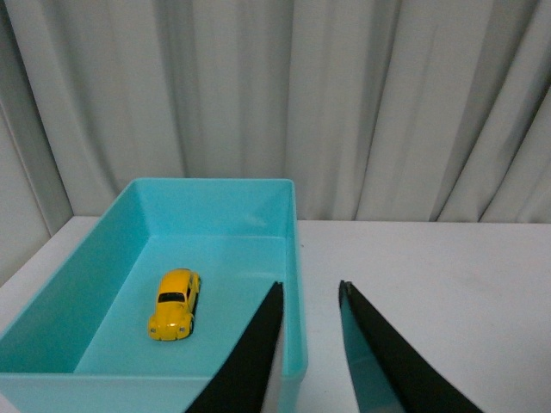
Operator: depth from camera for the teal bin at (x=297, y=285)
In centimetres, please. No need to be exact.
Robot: 32 centimetres
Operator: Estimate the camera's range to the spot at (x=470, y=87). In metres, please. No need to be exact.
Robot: 0.47 metres
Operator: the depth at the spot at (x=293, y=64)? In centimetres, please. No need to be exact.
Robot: 45 centimetres
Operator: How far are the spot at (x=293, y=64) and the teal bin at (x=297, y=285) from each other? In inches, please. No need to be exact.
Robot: 12 inches
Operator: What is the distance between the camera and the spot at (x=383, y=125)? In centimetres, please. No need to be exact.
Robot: 50 centimetres
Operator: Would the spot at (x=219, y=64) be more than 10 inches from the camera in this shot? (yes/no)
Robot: yes
